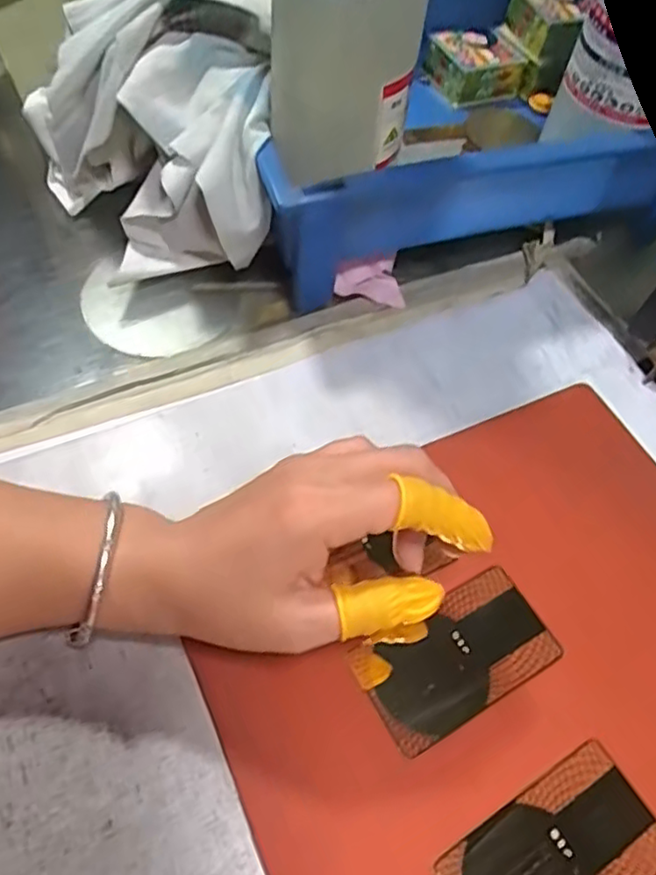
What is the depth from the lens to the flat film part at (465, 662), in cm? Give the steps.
Edge pixels: (380, 716), (534, 610)
True span across the line of sight ≈ 8.0 cm
Apparent span = √((534 − 380)² + (716 − 610)²) = 187 px
Focal length ≈ 660 px
Depth = focal length × true span ÷ apparent span = 660 × 8.0 ÷ 187 = 28.2 cm
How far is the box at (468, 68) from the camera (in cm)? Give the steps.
Edge pixels: (422, 65), (526, 65)
True span across the line of sight ≈ 7.5 cm
Apparent span = 526 − 422 = 104 px
Depth = focal length × true span ÷ apparent span = 660 × 7.5 ÷ 104 = 47.6 cm
